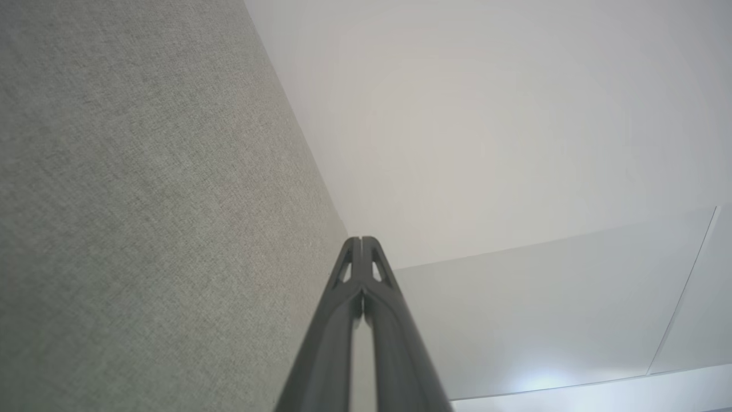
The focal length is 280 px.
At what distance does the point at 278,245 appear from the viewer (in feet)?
0.876

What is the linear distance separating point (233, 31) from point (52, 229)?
0.900 ft

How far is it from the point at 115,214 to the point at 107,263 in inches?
1.00

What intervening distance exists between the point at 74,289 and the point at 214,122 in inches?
5.96

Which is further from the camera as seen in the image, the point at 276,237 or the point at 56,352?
the point at 276,237

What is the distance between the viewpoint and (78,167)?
0.426 ft

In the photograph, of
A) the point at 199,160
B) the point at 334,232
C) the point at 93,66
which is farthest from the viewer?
the point at 334,232

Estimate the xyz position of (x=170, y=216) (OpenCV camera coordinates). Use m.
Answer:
(-0.119, 0.011, 0.170)

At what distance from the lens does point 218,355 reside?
177 mm

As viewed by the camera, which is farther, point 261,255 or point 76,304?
point 261,255

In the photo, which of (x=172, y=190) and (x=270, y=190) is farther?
(x=270, y=190)

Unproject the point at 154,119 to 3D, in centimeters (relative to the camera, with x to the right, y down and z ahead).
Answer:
(-13.4, -5.0, 17.6)

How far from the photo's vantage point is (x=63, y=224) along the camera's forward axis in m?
0.120

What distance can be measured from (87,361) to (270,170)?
0.672 ft

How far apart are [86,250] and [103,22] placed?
137mm

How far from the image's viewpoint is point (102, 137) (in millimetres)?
144

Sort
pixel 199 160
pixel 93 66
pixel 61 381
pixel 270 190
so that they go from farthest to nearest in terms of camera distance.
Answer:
1. pixel 270 190
2. pixel 199 160
3. pixel 93 66
4. pixel 61 381

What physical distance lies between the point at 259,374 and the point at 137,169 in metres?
0.164

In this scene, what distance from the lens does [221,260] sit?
198mm

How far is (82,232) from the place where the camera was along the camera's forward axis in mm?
126

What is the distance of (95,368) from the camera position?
0.391 feet

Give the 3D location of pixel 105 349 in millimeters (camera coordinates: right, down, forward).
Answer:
(-120, 71, 124)

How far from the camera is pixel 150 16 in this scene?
194 mm
